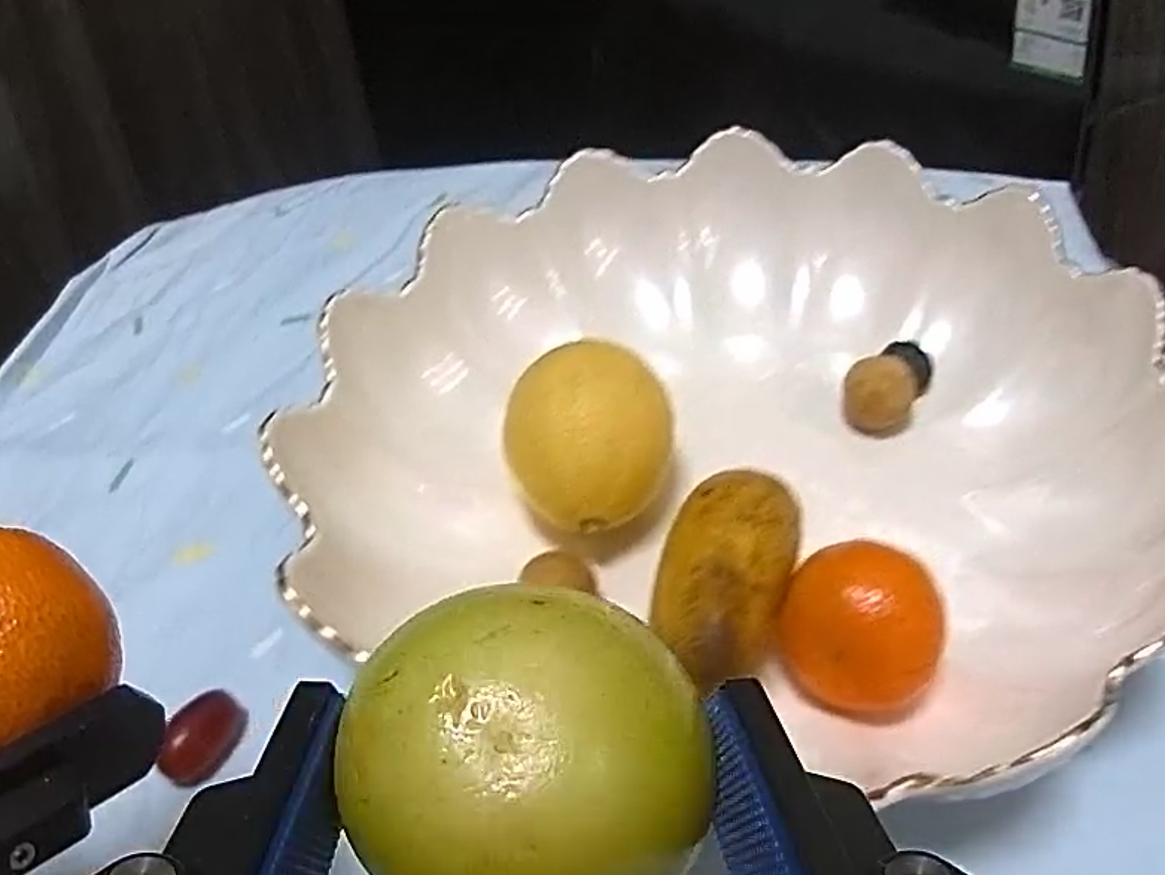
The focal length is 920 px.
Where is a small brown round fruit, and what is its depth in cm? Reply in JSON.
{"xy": [879, 392], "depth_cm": 29.4}
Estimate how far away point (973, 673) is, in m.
0.225
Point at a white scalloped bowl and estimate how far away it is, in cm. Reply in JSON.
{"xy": [1052, 473], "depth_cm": 26.2}
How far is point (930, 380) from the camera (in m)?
0.311
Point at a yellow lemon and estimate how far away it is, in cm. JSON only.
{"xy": [589, 425], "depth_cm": 26.5}
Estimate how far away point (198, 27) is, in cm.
64.7
